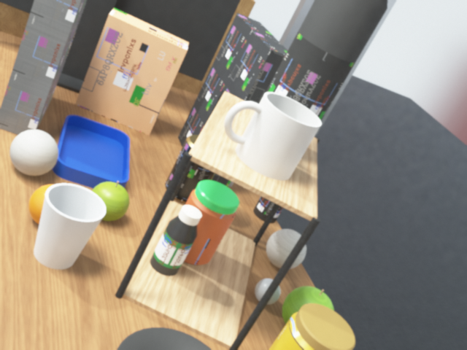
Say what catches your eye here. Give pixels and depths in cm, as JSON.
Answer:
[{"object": "bottle", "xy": [176, 241], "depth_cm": 80.4}, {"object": "mug", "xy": [273, 135], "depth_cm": 69.0}]

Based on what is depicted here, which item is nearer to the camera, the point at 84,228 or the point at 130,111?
the point at 84,228

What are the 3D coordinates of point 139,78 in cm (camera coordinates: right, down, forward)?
(-18.9, -19.5, 115.3)

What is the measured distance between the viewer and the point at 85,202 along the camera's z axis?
770mm

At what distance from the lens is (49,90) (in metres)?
0.96

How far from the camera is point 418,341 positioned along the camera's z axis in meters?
2.25

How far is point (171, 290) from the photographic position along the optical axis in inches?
31.85

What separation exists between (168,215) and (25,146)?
258 millimetres

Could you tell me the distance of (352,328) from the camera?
211.6 centimetres

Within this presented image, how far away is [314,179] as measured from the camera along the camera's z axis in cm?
77.7

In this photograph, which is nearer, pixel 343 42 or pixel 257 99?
pixel 343 42

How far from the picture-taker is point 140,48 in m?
1.12

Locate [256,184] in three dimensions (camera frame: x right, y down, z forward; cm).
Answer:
(2.7, 1.2, 67.9)

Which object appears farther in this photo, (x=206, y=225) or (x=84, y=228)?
(x=206, y=225)

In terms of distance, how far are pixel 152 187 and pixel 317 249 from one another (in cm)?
159.2

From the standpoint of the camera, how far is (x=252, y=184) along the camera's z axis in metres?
0.68

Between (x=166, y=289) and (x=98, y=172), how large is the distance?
28.6 centimetres

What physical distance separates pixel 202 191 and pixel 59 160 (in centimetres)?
25.6
